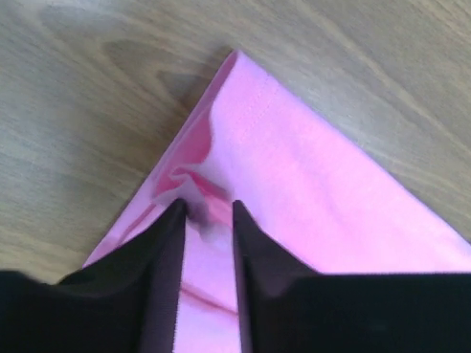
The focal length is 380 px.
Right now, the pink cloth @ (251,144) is 38 mm from the gripper tips.
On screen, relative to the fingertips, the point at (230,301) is lower.
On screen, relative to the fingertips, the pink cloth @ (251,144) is higher.
